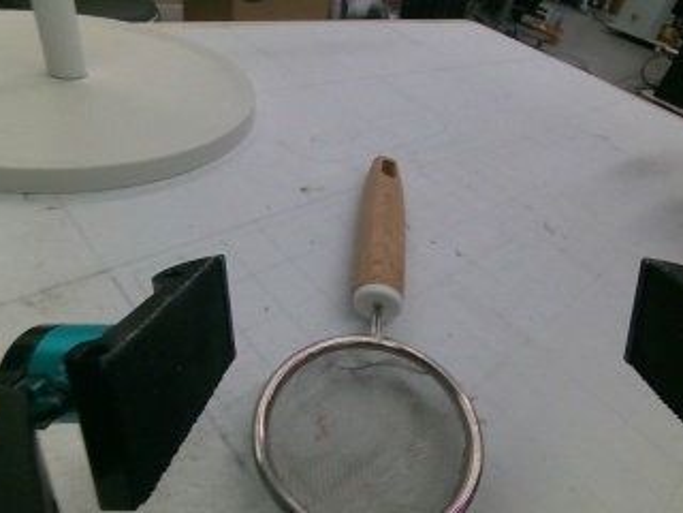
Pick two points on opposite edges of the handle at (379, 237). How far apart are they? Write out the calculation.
Actual size ≈ 2.0 cm
Edges: (359, 236), (404, 240)
Apparent size = sqrt((404 - 359)^2 + (240 - 236)^2) = 45 px
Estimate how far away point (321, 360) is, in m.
0.166
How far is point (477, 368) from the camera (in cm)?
18.8
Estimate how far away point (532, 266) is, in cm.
25.1
